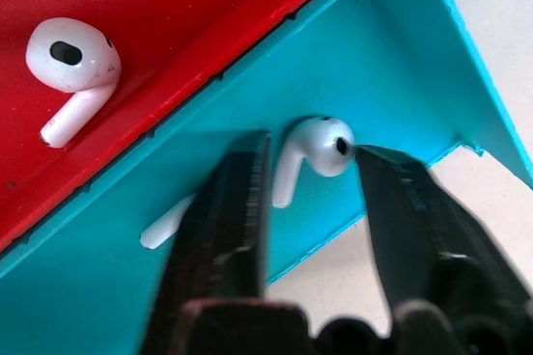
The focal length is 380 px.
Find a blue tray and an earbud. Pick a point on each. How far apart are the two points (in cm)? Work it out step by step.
Blue tray: at (378, 54), depth ≈ 10.3 cm
Earbud: at (71, 56), depth ≈ 8.0 cm
Offset in the image plane ≈ 7.0 cm
Depth offset = 10.3 - 8.0 = 2.3 cm
Distance = √(offset in the image plane² + depth offset²) = √(7.0² + 2.3²) = 7.4 cm
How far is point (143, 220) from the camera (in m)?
0.106
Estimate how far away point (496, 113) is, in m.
0.083
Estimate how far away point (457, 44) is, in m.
0.077
